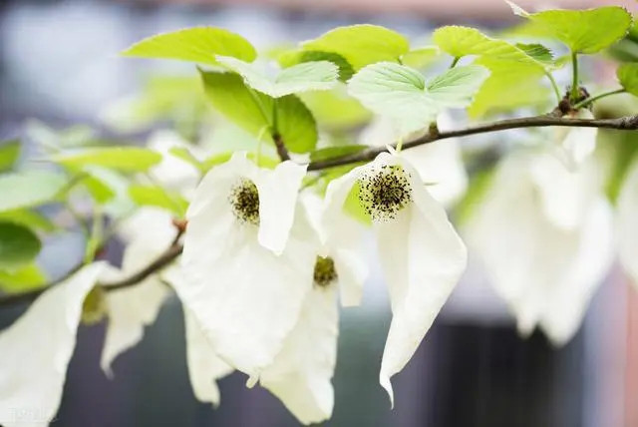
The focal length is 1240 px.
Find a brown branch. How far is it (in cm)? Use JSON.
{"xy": [484, 128], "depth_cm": 50.6}
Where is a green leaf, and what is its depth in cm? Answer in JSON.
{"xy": [414, 93], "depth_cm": 46.0}
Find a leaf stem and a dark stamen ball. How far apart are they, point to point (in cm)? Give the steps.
Leaf stem: pixel (597, 98), depth: about 52.7 cm
Dark stamen ball: pixel (385, 192), depth: about 49.2 cm
Gap across the image: about 10.0 cm
Depth gap = 52.7 - 49.2 = 3.5 cm
Total distance = sqrt(gap across the image^2 + depth gap^2) = sqrt(10.0^2 + 3.5^2) = 10.6 cm
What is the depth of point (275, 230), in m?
0.49
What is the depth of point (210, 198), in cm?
52.1
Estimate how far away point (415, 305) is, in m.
0.46
